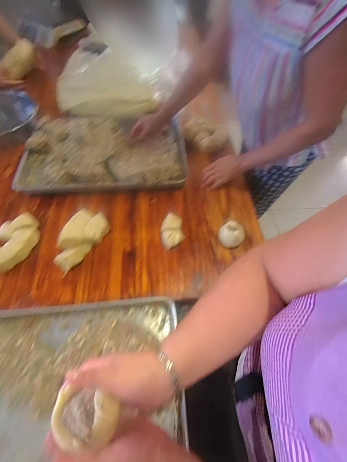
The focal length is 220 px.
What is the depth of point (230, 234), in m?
0.650
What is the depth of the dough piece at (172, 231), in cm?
69.9
